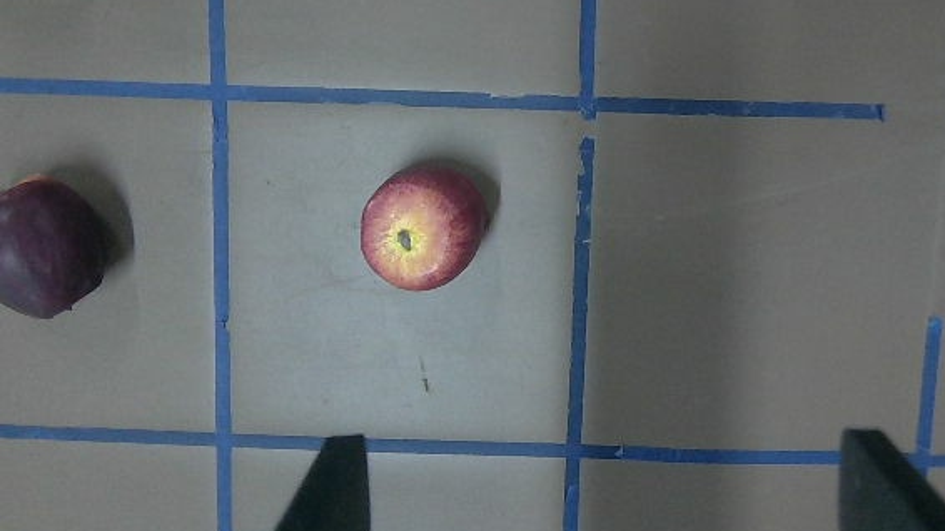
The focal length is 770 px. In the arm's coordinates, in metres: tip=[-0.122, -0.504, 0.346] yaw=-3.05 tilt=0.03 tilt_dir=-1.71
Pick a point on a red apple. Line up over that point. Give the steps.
Red apple: at (426, 227)
Going straight down, the gripper lands at: (558, 215)
Error right in the picture ≈ -0.078 m
Error up in the picture ≈ 0.003 m
Picture right, in the arm's axes = (cos(yaw), sin(yaw)) = (cos(-3.05), sin(-3.05)) = (-0.996, -0.091)
Picture up, in the arm's axes = (-sin(yaw), cos(yaw)) = (0.091, -0.996)
Move = error right × picture right + error up × picture up = -0.078 × (-0.996, -0.091) + 0.003 × (0.091, -0.996) = (0.078, 0.004) m
New position = tip + move = (-0.122, -0.504) + (0.078, 0.004) = (-0.044, -0.500) m
Length of the move = √(0.078² + 0.004²) = 0.078 m
Lined up before moving (within 0.02 m)? 0.078 ≥ 0.02, so no
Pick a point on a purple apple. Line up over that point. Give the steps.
Purple apple: at (49, 249)
Going straight down, the gripper lands at: (558, 215)
Error right in the picture ≈ -0.305 m
Error up in the picture ≈ -0.005 m
Picture right, in the arm's axes = (cos(yaw), sin(yaw)) = (cos(-3.05), sin(-3.05)) = (-0.996, -0.091)
Picture up, in the arm's axes = (-sin(yaw), cos(yaw)) = (0.091, -0.996)
Move = error right × picture right + error up × picture up = -0.305 × (-0.996, -0.091) + (-0.005) × (0.091, -0.996) = (0.303, 0.033) m
New position = tip + move = (-0.122, -0.504) + (0.303, 0.033) = (0.181, -0.471) m
Length of the move = √(0.303² + 0.033²) = 0.305 m
Lined up before moving (within 0.02 m)? 0.305 ≥ 0.02, so no
